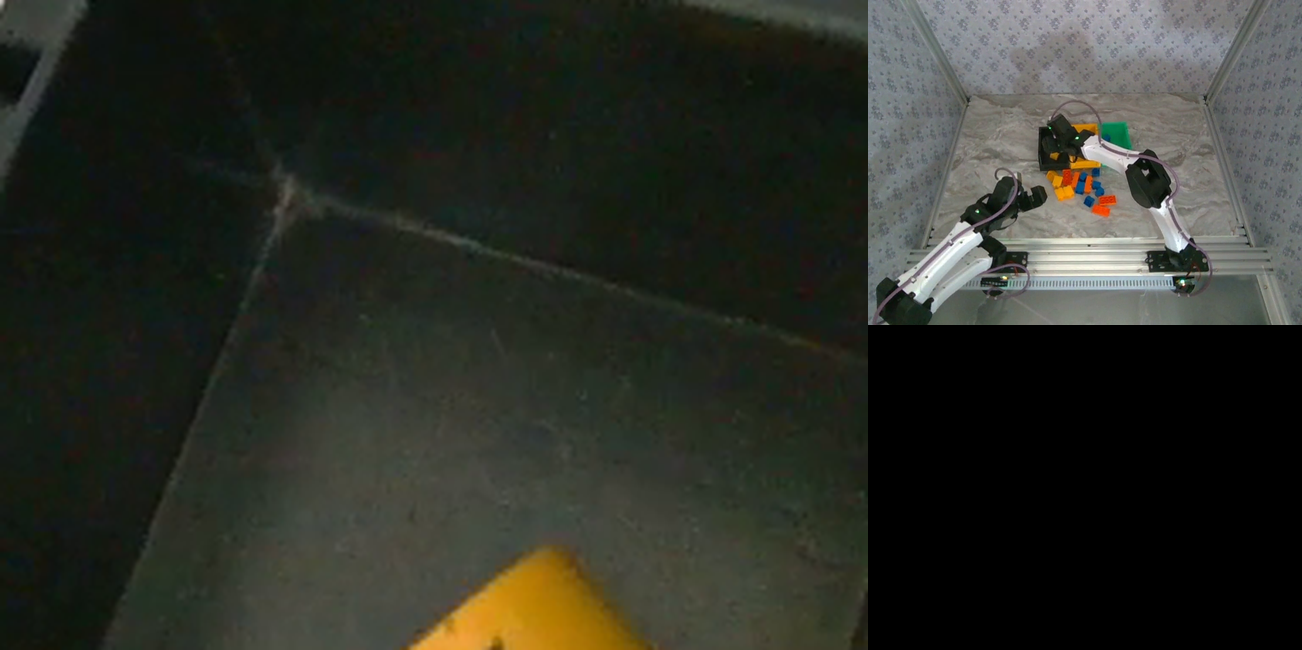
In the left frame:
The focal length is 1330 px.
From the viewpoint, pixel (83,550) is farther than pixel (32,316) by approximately 3.1 centimeters.
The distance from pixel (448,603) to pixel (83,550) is 5.2 centimeters.
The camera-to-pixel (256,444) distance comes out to 19.8 centimeters.
